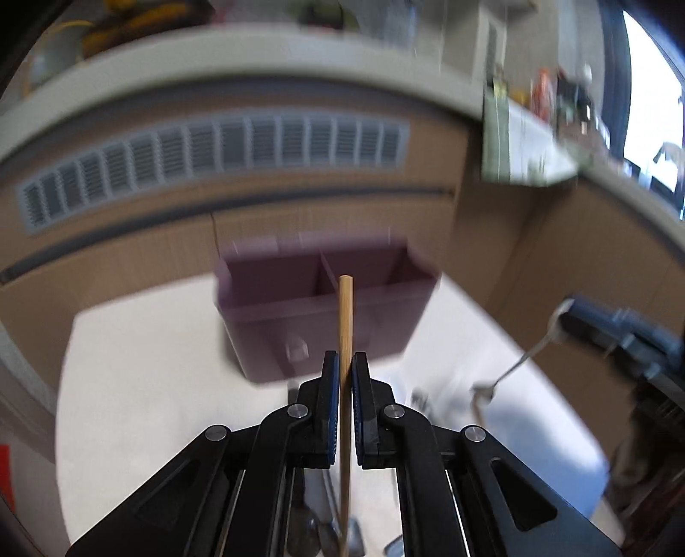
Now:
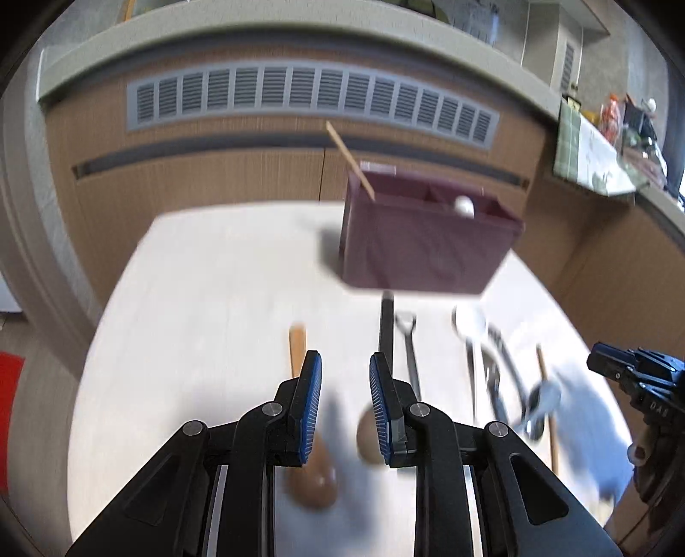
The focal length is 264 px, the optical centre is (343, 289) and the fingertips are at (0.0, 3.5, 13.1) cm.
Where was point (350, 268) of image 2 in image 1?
[247, 367]
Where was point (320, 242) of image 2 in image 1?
[220, 330]
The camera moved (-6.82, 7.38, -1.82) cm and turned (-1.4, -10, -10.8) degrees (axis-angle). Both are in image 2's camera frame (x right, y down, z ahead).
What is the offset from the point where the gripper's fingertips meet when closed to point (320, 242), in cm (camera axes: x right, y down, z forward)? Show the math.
Same point in image 1: (220, 330)
Lens distortion: small
Corrected for the turn = (220, 330) rotated by (1.4, 10, 10.8) degrees = (268, 303)
Disparity in y = 303 - 242 = 61 px
Pixels from centre = 303 - 289 = 14 px
Depth = (focal length * move down - pixels from centre * move ahead) / disparity = (264 * 7.38 - 14 * (-1.82)) / 61 = (1948.32 - (-25.48)) / 61 = 1973.8 / 61 = 32.4 cm
Right of the camera = (x - centre x) * depth / focal length = (320 - 343) * 32.4 / 264 = -2.8 cm
Down from the camera = (y - centre y) * depth / focal length = (242 - 289) * 32.4 / 264 = -5.8 cm
Offset = (right, down, depth) - fingertips = (-2.8, -5.8, 32.4) - (0.0, 3.5, 13.1) = (-2.8, -9.3, 19.3) cm
Between the fingers? no
